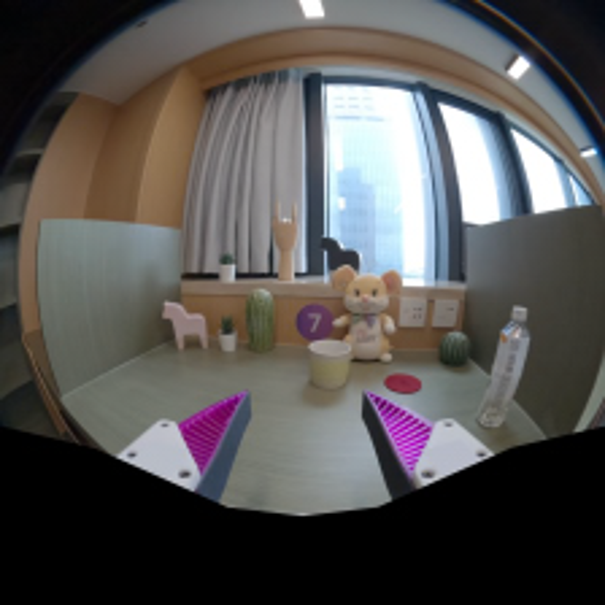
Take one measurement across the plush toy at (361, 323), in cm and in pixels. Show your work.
True size ≈ 21.5 cm
Edges: (358, 358), (367, 277)
Apparent size = √((367 − 358)² + (358 − 277)²) = 81 px
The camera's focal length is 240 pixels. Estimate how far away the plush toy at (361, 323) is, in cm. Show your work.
Distance from the camera = focal length × true size ÷ apparent size = 240 × 21.5 ÷ 81 = 63.7 cm
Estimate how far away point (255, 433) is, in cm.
33.3
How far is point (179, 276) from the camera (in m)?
0.788
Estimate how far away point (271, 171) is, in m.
0.996
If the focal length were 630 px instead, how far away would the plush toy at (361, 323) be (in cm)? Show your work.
Distance from the camera = focal length × true size ÷ apparent size = 630 × 21.5 ÷ 81 = 167.2 cm
